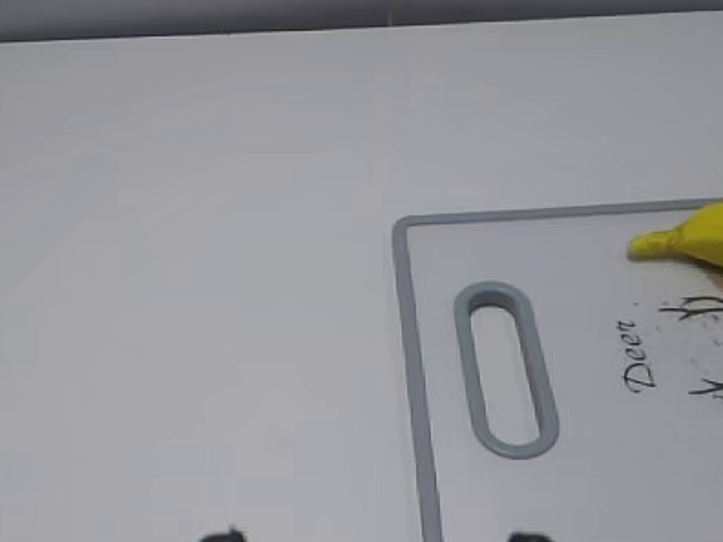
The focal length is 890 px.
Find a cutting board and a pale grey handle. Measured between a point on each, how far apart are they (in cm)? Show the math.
Cutting board: at (691, 449), depth ~ 40.5 cm
Pale grey handle: at (484, 294), depth ~ 47.6 cm
Gap across the image ~ 11.2 cm
Depth gap = 47.6 - 40.5 = 7.1 cm
Straight-line distance = sqrt(gap across the image**2 + depth gap**2) = sqrt(11.2**2 + 7.1**2) = 13.3 cm
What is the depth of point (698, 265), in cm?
48.2
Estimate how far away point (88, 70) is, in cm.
65.6
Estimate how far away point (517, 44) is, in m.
0.644
